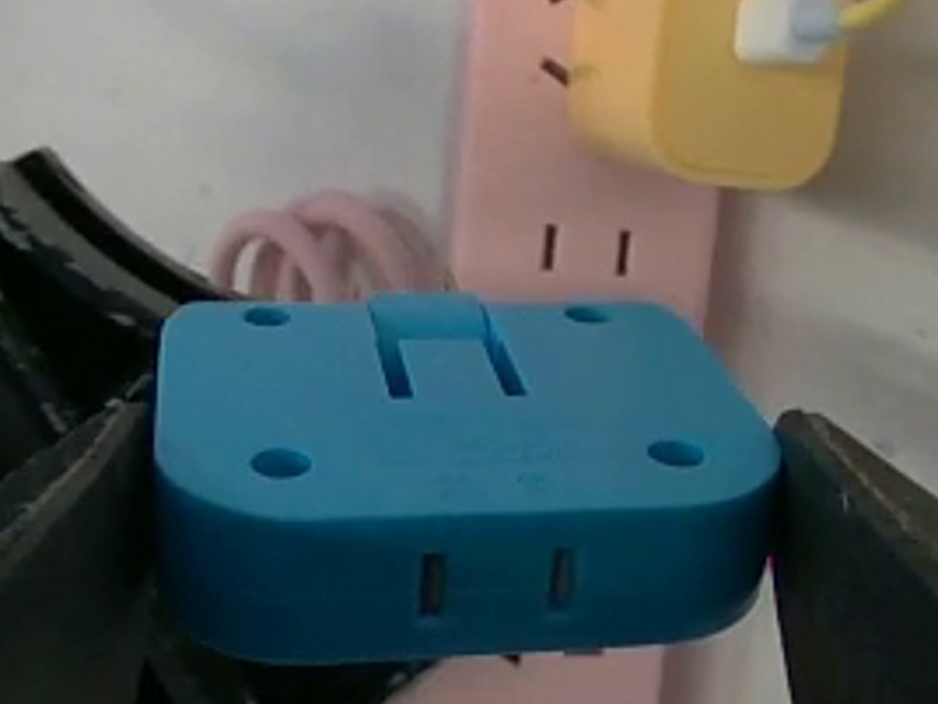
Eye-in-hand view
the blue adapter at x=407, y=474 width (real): 5.8 cm.
